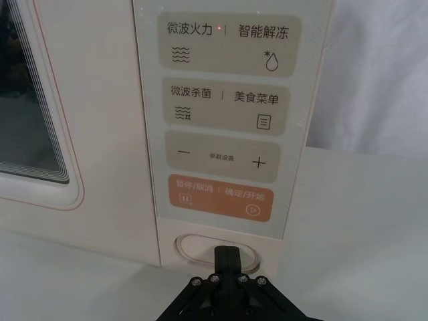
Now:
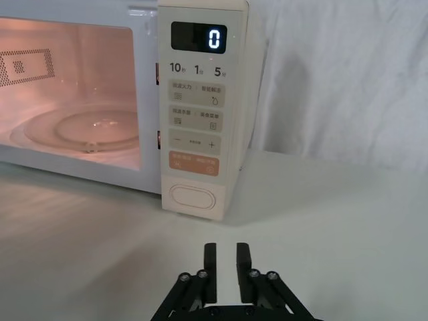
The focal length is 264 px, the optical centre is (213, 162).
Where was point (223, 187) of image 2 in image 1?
[277, 240]
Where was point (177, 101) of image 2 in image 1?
[180, 67]
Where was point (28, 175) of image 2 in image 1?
out of view
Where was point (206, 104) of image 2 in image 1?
[249, 72]
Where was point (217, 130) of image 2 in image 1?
[273, 130]
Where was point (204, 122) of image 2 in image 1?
[243, 113]
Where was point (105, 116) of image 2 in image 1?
hidden
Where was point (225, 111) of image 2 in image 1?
[295, 86]
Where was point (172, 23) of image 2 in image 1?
out of view
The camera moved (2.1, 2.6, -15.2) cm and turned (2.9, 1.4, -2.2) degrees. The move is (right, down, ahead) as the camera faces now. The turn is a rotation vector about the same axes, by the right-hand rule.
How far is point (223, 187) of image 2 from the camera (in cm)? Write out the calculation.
Match in image 1: (277, 240)
Lens distortion: small
Without the rotation = (277, 240) rotated by (-2.9, -1.4, 2.2) degrees = (268, 257)
Parallax in y = 257 − 187 = 70 px
Pixels from centre = 257 − 162 = 95 px
Depth = (focal length × move down − pixels from centre × move ahead) ÷ parallax = (264 × 2.6 − 95 × (-15.2)) ÷ 70 = (686.4 − (-1444)) ÷ 70 = 2130.4 ÷ 70 = 30.4 cm
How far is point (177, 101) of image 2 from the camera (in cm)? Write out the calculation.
Match in image 1: (180, 67)
Lens distortion: small
Without the rotation = (180, 67) rotated by (-2.9, -1.4, 2.2) degrees = (177, 80)
Parallax in y = 80 − 101 = -21 px
Pixels from centre = 80 − 162 = -82 px
Depth = (focal length × move down − pixels from centre × move ahead) ÷ parallax = (264 × 2.6 − (-82) × (-15.2)) ÷ (-21) = (686.4 − 1246.4) ÷ (-21) = -560 ÷ (-21) = 26.7 cm
